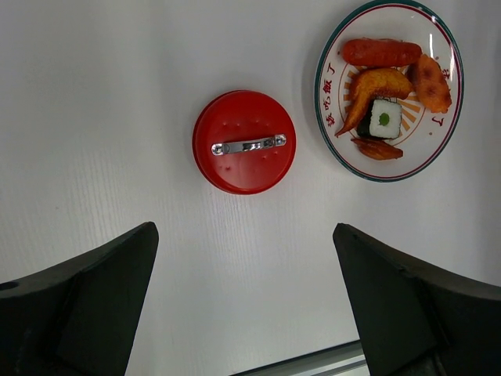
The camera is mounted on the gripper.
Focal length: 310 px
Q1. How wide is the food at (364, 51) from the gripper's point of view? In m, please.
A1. I'd estimate 0.028 m.

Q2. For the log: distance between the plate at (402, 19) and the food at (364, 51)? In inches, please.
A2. It's about 2.9 in.

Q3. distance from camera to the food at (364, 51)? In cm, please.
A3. Roughly 31.3 cm from the viewpoint.

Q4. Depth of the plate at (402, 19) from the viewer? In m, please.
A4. Roughly 0.336 m from the viewpoint.

